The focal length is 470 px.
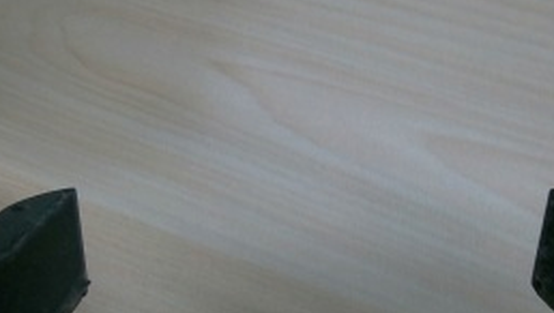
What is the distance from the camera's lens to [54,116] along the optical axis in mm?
178

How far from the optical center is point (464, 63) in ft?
0.618

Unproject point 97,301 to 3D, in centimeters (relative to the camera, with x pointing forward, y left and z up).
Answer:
(14.9, 5.8, -4.7)

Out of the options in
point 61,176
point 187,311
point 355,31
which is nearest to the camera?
point 187,311

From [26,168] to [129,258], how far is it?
5.4 cm

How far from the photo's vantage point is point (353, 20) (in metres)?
0.198

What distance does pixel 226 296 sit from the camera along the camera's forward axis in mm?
149

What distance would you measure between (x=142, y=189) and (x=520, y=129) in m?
0.141

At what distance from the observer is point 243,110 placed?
0.589 ft

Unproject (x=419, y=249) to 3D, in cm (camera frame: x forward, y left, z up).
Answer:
(15.7, -4.8, -3.1)

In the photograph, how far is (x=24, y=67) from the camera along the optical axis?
0.188 metres

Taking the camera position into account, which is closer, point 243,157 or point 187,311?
point 187,311

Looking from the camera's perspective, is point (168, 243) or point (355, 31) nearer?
point (168, 243)

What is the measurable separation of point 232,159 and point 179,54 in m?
0.053

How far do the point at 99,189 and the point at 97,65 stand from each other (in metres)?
0.055

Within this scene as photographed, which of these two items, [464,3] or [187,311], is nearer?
[187,311]

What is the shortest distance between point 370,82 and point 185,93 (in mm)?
72

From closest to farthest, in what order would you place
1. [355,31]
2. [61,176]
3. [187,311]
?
[187,311]
[61,176]
[355,31]

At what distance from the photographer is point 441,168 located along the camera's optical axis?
169 mm

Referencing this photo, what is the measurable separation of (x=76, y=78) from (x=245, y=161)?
78mm

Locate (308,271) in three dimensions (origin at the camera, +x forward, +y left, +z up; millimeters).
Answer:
(153, -10, -38)

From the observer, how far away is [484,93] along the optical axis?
0.182m

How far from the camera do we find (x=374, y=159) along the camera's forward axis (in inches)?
6.72
